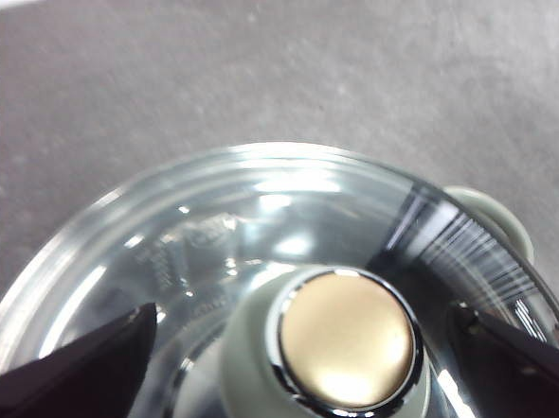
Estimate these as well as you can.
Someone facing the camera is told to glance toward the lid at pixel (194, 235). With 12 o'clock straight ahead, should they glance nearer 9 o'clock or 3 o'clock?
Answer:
3 o'clock
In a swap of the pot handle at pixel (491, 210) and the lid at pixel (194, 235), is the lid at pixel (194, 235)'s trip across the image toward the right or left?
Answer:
Right
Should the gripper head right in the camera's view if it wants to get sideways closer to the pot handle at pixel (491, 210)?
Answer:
Yes
